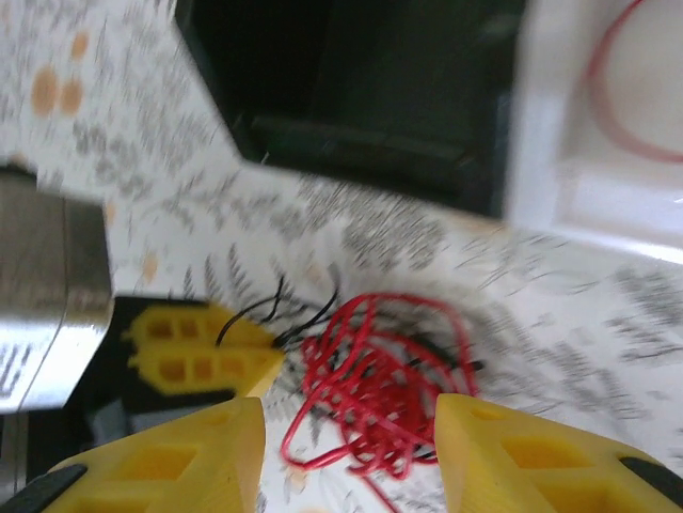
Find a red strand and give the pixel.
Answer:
(612,125)

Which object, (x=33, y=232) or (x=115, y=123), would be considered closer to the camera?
(x=33, y=232)

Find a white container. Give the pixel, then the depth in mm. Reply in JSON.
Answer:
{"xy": [598, 160], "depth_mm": 150}

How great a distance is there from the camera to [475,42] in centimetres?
17.2

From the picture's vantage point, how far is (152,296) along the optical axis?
0.551 feet

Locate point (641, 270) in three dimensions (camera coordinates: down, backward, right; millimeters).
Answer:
(5, -145, 105)

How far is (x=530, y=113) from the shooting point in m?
0.105

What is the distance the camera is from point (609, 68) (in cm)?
14.7

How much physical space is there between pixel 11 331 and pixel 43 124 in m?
0.332

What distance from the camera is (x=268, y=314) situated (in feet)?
0.730

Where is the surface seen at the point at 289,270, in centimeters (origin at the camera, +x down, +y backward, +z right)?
(0.8, -21.7, -2.8)

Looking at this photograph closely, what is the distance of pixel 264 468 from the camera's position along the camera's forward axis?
22.2 cm

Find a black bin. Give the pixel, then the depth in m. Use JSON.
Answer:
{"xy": [352, 86], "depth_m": 0.198}

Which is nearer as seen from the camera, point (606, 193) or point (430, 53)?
point (606, 193)

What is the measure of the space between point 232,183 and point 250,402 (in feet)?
0.566

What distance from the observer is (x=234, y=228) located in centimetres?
23.5

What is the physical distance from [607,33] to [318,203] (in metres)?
0.135

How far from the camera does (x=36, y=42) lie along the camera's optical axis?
0.343 meters

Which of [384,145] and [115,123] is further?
[115,123]

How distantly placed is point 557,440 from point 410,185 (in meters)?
0.101

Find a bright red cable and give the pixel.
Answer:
[374,370]
